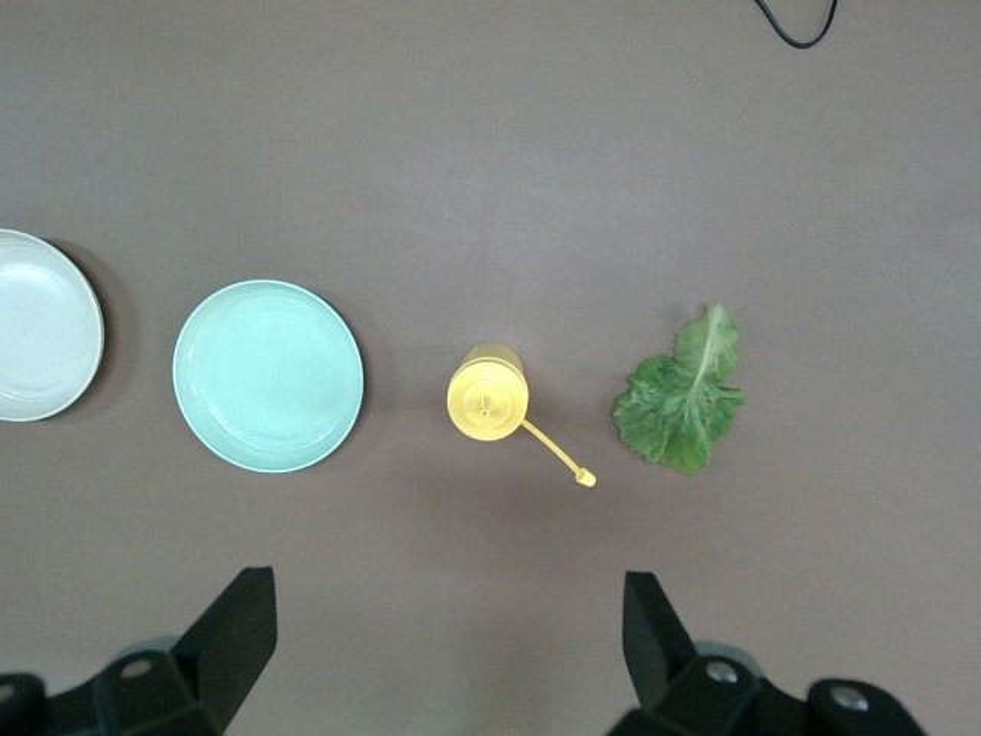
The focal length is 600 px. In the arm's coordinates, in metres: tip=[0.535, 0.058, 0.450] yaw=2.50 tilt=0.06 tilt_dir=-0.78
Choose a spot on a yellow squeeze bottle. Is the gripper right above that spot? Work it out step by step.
Yellow squeeze bottle: pixel (488, 391)
Spot straight below the gripper: (497, 410)
Offset right in the image ≈ -0.007 m
Offset up in the image ≈ 0.014 m
Image right, in the arm's axes = (cos(yaw), sin(yaw)) = (cos(2.50), sin(2.50)) = (-0.801, 0.598)
Image up, in the arm's axes = (-sin(yaw), cos(yaw)) = (-0.598, -0.801)
Move = offset right × image right + offset up × image up = -0.007 × (-0.801, 0.598) + 0.014 × (-0.598, -0.801) = (-0.003, -0.015) m
New position = tip + move = (0.535, 0.058) + (-0.003, -0.015) = (0.532, 0.043) m
Length of the move = √((-0.003)² + (-0.015)²) = 0.015 m
Lined up (within 0.02 m)? 0.015 < 0.02, so yes
